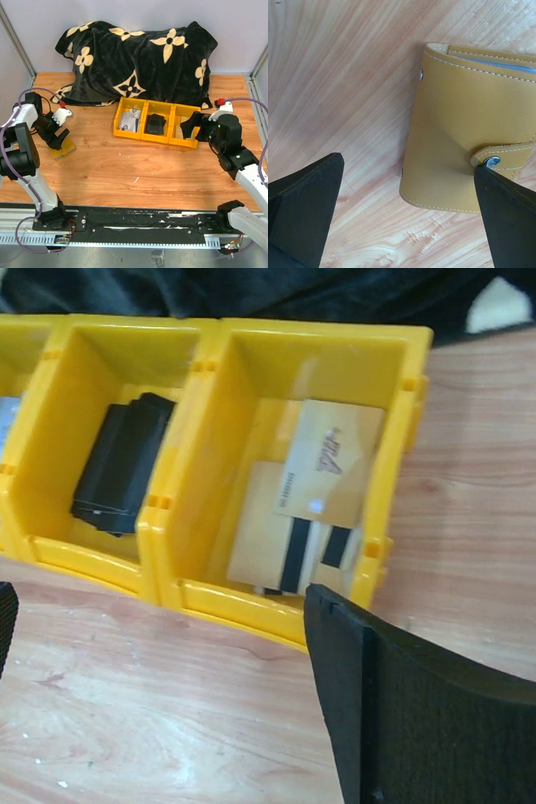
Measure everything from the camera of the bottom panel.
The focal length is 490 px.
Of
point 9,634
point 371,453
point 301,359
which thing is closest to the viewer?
point 9,634

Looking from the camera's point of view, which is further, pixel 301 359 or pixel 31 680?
pixel 31 680

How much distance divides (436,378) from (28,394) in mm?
275

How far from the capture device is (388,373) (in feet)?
0.978

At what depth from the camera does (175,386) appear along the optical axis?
0.374m

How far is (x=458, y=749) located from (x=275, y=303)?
0.300 metres

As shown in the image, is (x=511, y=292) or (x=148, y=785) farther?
(x=511, y=292)

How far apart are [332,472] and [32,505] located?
8.16 inches

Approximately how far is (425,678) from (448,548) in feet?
0.800

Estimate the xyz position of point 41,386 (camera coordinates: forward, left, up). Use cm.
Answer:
(31.6, 15.6, 10.4)

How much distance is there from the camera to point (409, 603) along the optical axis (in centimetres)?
31.0

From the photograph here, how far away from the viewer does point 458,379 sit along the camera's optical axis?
339 mm

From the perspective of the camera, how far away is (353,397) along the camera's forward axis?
332mm

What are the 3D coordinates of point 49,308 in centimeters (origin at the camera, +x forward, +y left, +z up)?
(33.0, 15.7, 16.6)

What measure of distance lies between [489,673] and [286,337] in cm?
24.4

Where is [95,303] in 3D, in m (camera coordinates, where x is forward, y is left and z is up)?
(0.318, 0.117, 0.160)

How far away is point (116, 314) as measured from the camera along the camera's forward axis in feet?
1.048

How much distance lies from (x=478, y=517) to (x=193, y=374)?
0.190 meters

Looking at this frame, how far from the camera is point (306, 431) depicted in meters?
0.341

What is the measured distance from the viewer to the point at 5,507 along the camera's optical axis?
0.307 meters

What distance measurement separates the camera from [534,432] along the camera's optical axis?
322mm

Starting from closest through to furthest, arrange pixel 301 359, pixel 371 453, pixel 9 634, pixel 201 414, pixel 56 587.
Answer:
pixel 9 634
pixel 201 414
pixel 301 359
pixel 371 453
pixel 56 587
